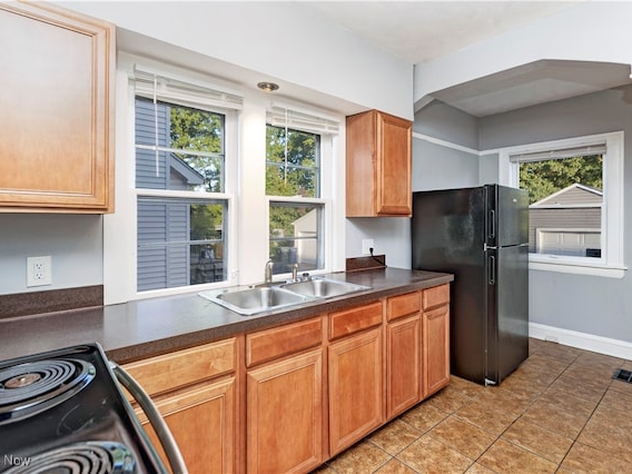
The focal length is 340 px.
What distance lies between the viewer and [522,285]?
9.96ft

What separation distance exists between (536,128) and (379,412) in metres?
3.52

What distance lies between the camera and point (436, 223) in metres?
3.00

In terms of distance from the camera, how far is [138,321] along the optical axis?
1.46 meters

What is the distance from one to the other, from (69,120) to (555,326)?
447 centimetres

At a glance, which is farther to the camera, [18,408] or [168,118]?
[168,118]

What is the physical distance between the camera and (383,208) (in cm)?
263

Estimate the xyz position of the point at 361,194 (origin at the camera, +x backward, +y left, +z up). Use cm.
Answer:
(-267, -35, 33)

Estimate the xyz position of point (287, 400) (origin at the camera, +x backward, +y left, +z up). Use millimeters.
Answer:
(-1638, 133, -776)

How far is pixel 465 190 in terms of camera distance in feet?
9.10

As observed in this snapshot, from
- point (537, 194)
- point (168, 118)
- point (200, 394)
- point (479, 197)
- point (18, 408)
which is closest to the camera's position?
point (18, 408)

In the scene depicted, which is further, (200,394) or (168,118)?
(168,118)

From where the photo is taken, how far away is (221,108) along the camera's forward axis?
2.16 metres

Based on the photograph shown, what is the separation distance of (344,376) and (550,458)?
123 cm

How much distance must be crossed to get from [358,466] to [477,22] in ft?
9.45

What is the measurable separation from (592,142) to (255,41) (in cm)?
347

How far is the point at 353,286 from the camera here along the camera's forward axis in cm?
220

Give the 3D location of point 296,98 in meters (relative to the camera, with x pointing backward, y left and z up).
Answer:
(-2.39, 0.13, 0.96)

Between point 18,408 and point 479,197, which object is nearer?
point 18,408

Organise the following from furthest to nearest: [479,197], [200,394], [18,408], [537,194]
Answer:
[537,194] → [479,197] → [200,394] → [18,408]

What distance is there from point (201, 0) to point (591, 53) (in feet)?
7.72

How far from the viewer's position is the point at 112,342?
122 cm

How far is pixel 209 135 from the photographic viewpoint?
85.5 inches
